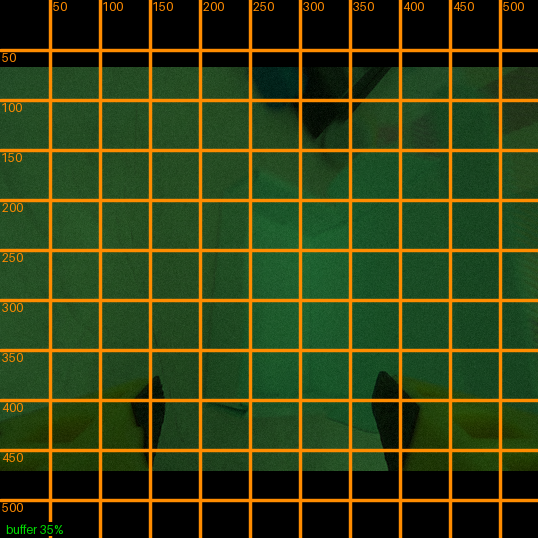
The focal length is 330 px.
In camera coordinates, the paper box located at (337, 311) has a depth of twenty-six centimetres.
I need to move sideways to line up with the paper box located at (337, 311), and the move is five centimetres right.
